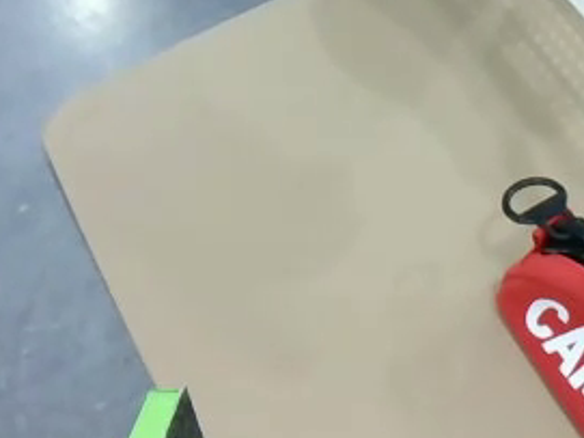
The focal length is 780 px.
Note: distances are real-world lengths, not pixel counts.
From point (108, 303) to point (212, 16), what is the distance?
0.702 meters

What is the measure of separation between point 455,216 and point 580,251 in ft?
0.391

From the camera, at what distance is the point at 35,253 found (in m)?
1.515

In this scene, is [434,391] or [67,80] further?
[67,80]

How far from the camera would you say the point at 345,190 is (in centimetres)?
54.2

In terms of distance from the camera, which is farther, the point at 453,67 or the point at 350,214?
the point at 453,67

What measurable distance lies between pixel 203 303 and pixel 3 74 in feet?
4.583

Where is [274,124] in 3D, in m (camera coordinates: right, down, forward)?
(-0.013, -0.069, 0.565)

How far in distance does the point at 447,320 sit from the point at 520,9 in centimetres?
26.8

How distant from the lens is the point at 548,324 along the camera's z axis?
0.463 meters

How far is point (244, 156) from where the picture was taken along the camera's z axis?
55.6 centimetres

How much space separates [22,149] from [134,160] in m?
1.164

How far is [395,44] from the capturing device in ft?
1.932

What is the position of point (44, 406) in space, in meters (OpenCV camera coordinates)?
(-0.461, 0.349, 1.380)

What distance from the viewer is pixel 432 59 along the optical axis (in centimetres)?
58.3

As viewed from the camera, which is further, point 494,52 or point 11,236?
point 11,236

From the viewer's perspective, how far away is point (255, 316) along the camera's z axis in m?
0.508

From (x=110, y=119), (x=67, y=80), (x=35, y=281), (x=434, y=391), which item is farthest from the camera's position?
(x=67, y=80)

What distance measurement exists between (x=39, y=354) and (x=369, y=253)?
107.4cm

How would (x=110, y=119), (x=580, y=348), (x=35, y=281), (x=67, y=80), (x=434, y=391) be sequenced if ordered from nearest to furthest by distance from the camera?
(x=580, y=348), (x=434, y=391), (x=110, y=119), (x=35, y=281), (x=67, y=80)

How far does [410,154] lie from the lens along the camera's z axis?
1.807 feet

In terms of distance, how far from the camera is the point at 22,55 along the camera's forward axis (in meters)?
1.730

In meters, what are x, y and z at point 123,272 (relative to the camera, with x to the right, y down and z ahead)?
(-0.114, 0.037, 0.524)
